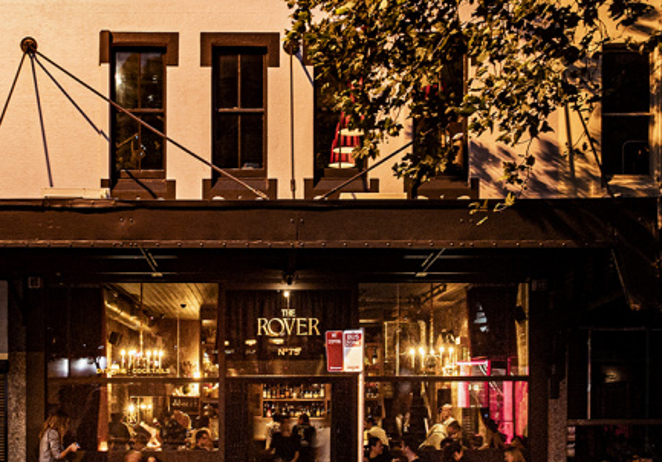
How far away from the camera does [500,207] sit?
40.0 feet

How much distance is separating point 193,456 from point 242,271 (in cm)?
266

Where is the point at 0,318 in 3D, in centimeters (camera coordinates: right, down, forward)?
(-468, 124, 1504)

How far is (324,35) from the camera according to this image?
12758mm

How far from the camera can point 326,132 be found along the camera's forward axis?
1532 centimetres

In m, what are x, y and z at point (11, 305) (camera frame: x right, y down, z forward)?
(-4.52, 1.05, 15.03)

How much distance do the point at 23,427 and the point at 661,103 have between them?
32.4 feet

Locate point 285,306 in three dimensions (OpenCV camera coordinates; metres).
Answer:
(-0.65, 1.07, 15.18)

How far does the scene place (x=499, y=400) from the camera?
1500 cm

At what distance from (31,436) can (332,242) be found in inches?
209

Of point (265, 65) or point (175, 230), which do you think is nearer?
point (175, 230)

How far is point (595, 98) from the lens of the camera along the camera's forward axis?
1130cm

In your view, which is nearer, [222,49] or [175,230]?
[175,230]

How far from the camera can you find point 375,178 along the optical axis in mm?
15084

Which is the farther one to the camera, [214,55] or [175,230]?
[214,55]

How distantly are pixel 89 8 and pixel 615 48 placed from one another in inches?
292

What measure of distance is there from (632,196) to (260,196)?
5013 mm

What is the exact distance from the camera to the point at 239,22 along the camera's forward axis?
1522 centimetres

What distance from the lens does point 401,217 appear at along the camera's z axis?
1304 cm

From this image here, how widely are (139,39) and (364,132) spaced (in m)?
4.19

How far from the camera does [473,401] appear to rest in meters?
15.0
